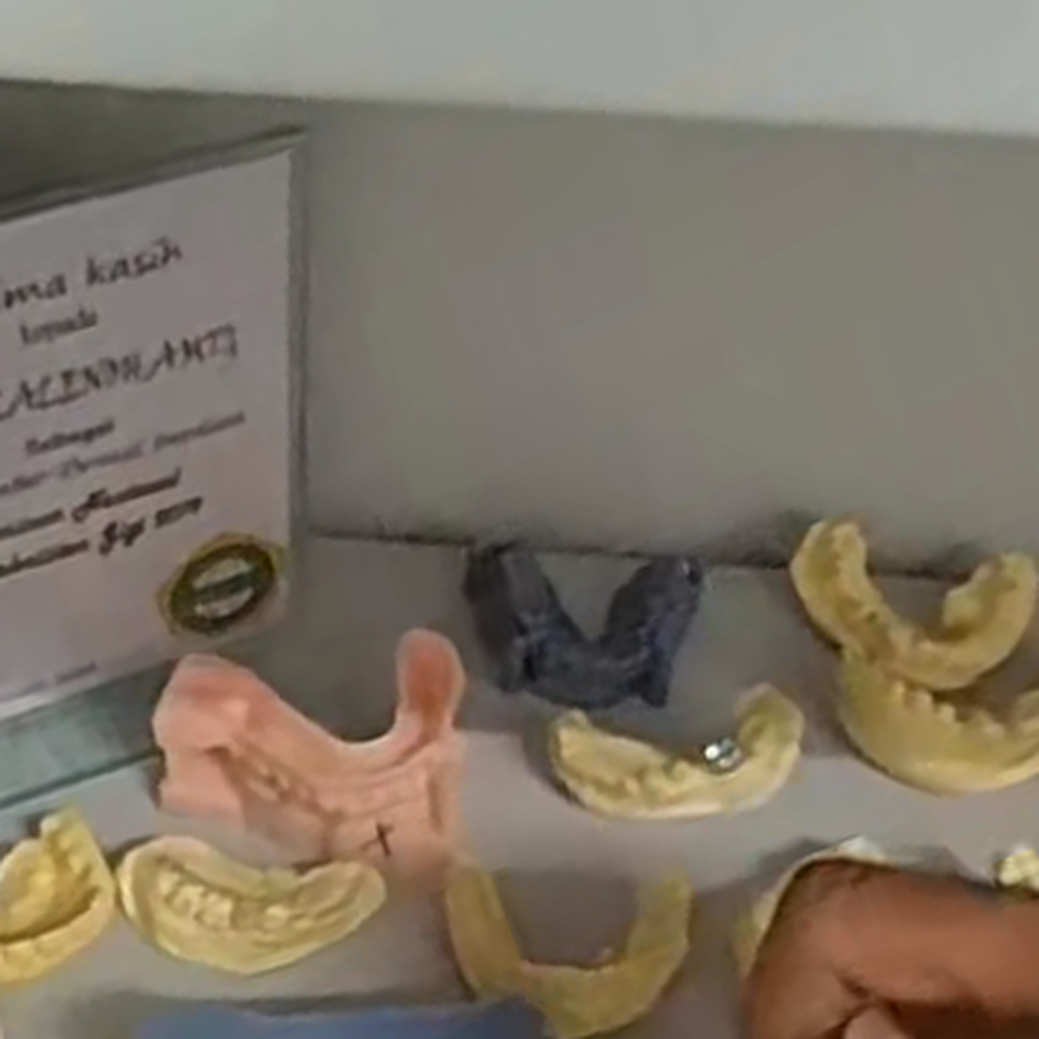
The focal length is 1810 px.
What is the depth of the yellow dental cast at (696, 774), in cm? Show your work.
Endpoints: (549, 770), (805, 733)
Physical span ≈ 7.4 cm
Span in the image = √((805 − 549)² + (770 − 733)²) = 259 px
Distance from the camera = focal length × physical span / span in the image = 1810 × 7.4 / 259 = 51.7 cm
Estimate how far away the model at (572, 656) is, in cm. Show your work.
Endpoints: (463, 594), (702, 594)
Physical span ≈ 7.4 cm
Span in the image = 702 − 463 = 239 px
Distance from the camera = focal length × physical span / span in the image = 1810 × 7.4 / 239 = 56.0 cm
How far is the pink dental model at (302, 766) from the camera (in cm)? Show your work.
Endpoints: (154, 743), (463, 743)
Physical span ≈ 8.6 cm
Span in the image = 463 − 154 = 309 px
Distance from the camera = focal length × physical span / span in the image = 1810 × 8.6 / 309 = 50.4 cm
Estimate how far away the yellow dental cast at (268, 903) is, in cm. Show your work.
Endpoints: (114, 870), (378, 910)
Physical span ≈ 7.2 cm
Span in the image = √((378 − 114)² + (910 − 870)²) = 267 px
Distance from the camera = focal length × physical span / span in the image = 1810 × 7.2 / 267 = 48.8 cm
